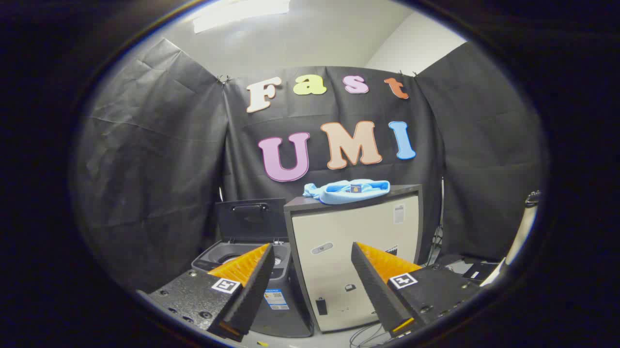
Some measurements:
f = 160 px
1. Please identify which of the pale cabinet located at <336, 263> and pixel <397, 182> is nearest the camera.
pale cabinet located at <336, 263>
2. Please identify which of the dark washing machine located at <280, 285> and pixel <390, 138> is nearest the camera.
dark washing machine located at <280, 285>
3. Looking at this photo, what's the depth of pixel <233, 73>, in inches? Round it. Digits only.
36
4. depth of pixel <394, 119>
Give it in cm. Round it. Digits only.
86
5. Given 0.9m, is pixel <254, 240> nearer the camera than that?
yes
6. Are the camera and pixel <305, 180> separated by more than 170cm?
no
